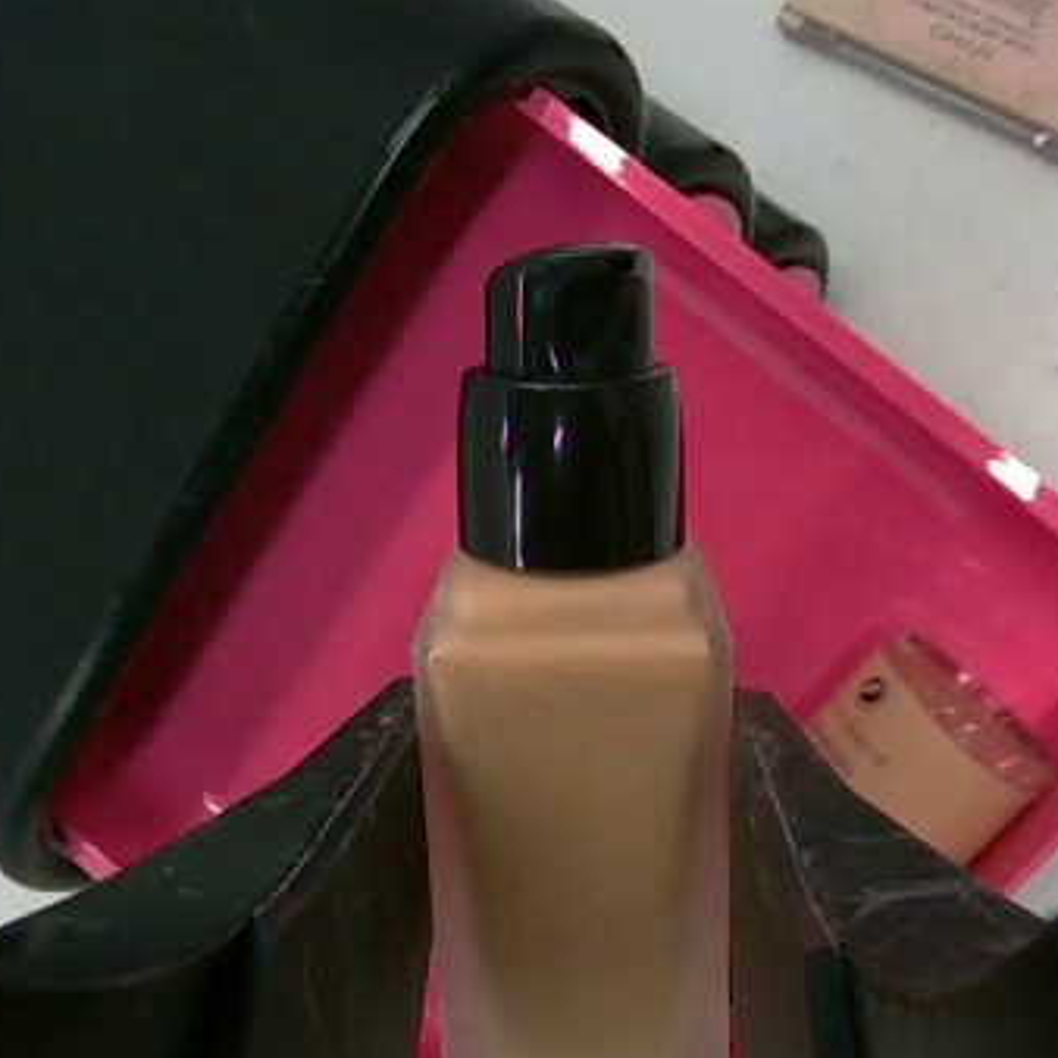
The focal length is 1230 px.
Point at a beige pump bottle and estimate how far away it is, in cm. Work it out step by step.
Pixel: (574, 643)
Opposite edges: (417, 707), (730, 707)
Apparent size = 730 - 417 = 313 px
True size ≈ 3.3 cm
Distance = focal length × true size / apparent size = 1230 × 3.3 / 313 = 13.0 cm
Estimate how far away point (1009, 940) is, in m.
0.074
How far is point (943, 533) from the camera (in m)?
0.215
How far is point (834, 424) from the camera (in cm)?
21.8
